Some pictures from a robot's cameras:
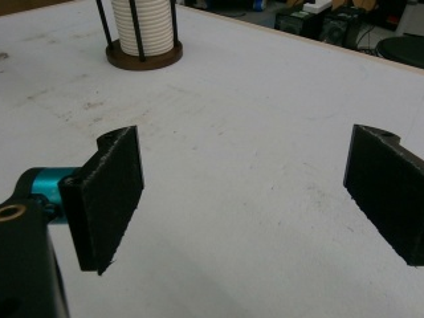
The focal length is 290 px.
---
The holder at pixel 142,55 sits 37 cm from the camera.
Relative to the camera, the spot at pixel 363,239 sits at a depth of 19 cm.
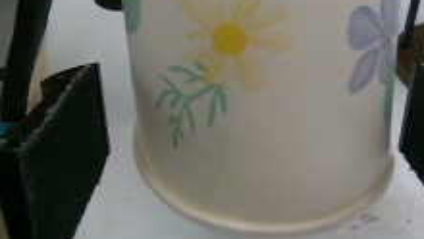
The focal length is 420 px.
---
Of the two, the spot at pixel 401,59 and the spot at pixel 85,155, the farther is the spot at pixel 401,59.
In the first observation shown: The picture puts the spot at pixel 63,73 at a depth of 37 cm.
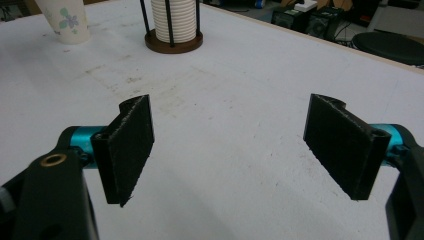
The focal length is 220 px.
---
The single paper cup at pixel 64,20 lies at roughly 36 cm from the camera.
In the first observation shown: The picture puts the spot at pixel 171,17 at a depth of 39 cm.
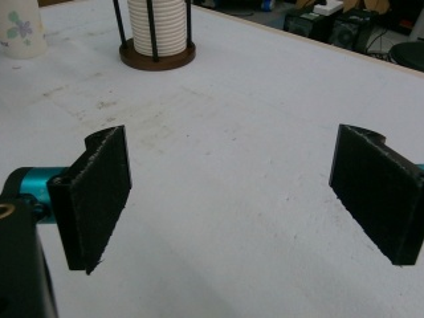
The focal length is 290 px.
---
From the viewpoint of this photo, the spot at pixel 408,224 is 7 cm away.
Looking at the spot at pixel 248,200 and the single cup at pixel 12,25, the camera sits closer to the spot at pixel 248,200.
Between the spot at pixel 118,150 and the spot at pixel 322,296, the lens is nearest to the spot at pixel 118,150.
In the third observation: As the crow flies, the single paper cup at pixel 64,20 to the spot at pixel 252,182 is 40 cm.
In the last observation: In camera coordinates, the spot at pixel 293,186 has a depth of 23 cm.
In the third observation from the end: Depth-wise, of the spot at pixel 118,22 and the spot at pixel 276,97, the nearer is the spot at pixel 276,97.
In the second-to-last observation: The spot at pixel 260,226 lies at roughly 17 cm from the camera.
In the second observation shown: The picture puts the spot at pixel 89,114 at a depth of 10 cm.
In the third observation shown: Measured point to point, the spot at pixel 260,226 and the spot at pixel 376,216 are 10 cm apart.
